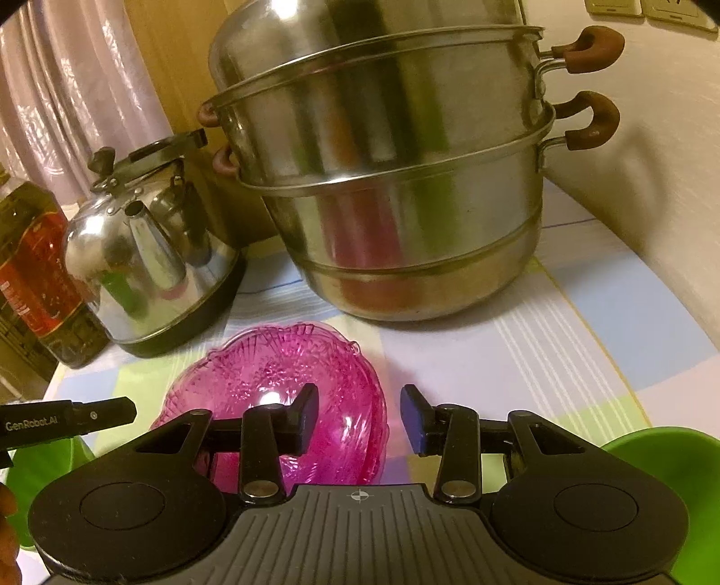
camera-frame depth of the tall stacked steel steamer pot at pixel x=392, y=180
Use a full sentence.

Seen from the camera, the tall stacked steel steamer pot at pixel x=392, y=180 lies at a depth of 19.0cm.

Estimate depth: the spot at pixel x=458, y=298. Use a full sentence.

The camera is separated from the spot at pixel x=458, y=298 by 25.3cm.

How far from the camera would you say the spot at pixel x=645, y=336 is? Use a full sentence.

The camera sees the spot at pixel x=645, y=336 at a depth of 20.8cm.

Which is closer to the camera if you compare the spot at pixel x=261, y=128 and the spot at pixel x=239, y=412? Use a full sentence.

Of the spot at pixel x=261, y=128 and the spot at pixel x=239, y=412, nearest the camera position is the spot at pixel x=261, y=128.

